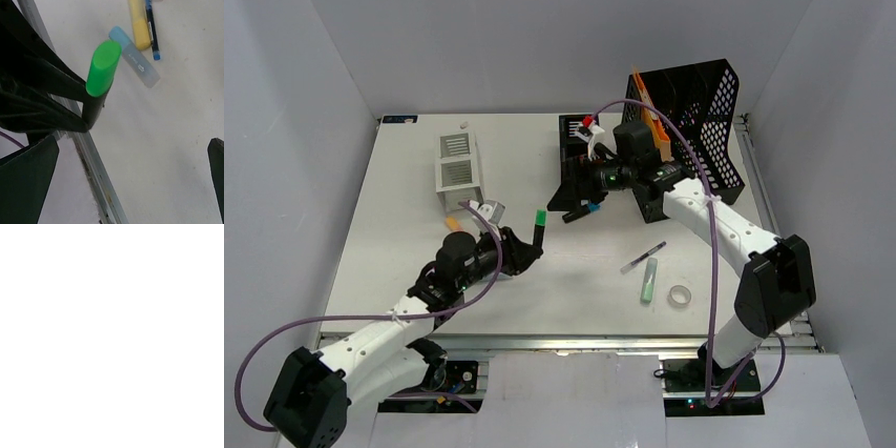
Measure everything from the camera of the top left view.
Question: In the real world, how wide is the green-capped highlighter at (102,73)?
Answer: 1.6 cm.

Question: What's the z-distance of the green-capped highlighter at (102,73) from the camera?
Answer: 16.2 cm.

